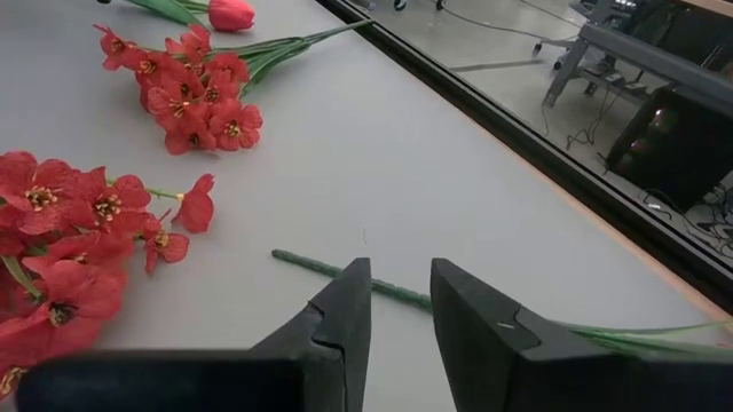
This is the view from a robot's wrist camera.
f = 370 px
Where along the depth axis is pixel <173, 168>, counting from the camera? 0.23 m
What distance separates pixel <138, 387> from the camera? 0.04 m
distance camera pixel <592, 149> 2.19 m
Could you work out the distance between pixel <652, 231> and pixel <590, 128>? 2.52 m
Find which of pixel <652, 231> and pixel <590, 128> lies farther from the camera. pixel <590, 128>
